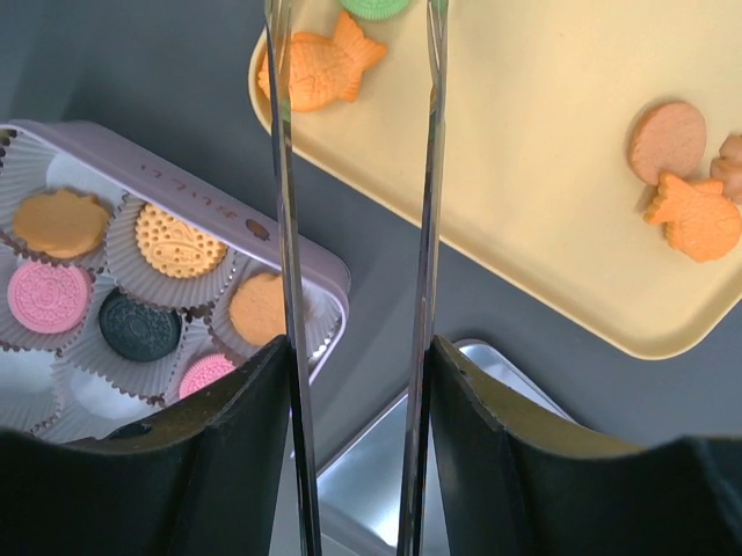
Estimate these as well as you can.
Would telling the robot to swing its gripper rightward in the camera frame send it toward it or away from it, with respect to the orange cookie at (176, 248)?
away from it

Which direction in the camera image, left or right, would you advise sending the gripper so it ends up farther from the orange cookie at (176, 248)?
right

